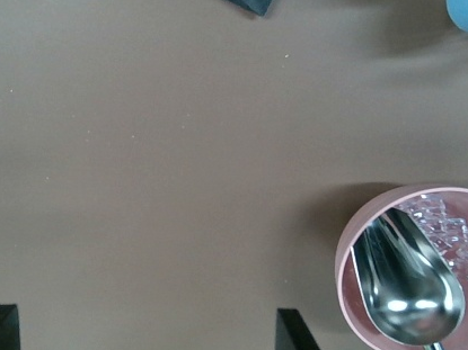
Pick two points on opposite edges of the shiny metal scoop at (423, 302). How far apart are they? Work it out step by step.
Real span ≈ 9.5 cm
Opposite edges: (380, 331), (457, 280)
Apparent span = √((457 − 380)² + (331 − 280)²) = 92 px
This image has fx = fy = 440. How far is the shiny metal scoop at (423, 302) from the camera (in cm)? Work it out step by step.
Depth = focal length × real span ÷ apparent span = 440 × 9.5 ÷ 92 = 45.4 cm
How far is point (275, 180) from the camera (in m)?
0.516
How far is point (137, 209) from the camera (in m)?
0.534
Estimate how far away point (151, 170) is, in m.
0.520
